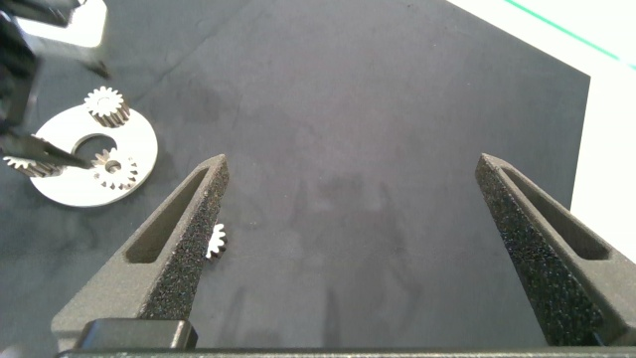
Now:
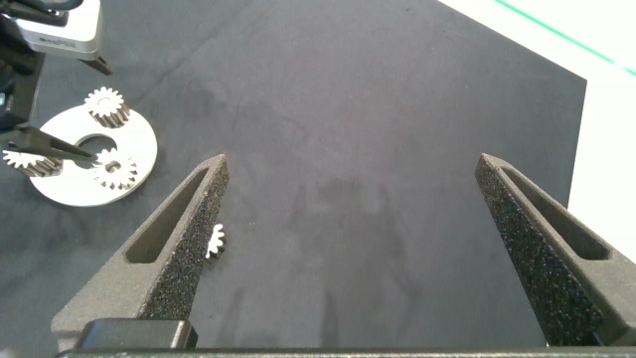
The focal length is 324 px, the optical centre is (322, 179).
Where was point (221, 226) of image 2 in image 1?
[221, 225]
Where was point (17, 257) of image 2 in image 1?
[18, 257]
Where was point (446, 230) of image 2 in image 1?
[448, 228]
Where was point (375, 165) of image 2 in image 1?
[376, 164]
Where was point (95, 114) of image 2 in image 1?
[95, 114]
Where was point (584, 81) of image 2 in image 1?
[588, 77]
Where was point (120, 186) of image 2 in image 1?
[121, 186]
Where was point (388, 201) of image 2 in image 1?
[389, 200]
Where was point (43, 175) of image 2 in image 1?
[43, 175]
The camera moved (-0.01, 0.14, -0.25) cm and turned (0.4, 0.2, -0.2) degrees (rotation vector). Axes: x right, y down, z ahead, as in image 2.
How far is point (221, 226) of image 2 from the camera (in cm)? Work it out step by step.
Same point in image 1: (221, 225)
Lens distortion: small
Corrected for the turn = (221, 225) rotated by (-0.4, -0.2, 0.2) degrees = (219, 227)
Parallax in x = 219 − 221 = -2 px, too small to triangulate
Depth by eye ≈ 38.9 cm
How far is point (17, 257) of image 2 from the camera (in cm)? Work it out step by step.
Same point in image 1: (18, 257)
Lens distortion: small
Corrected for the turn = (18, 257) rotated by (-0.4, -0.2, 0.2) degrees = (15, 259)
Parallax in x = 15 − 17 = -2 px, too small to triangulate
Depth by eye ≈ 34.3 cm
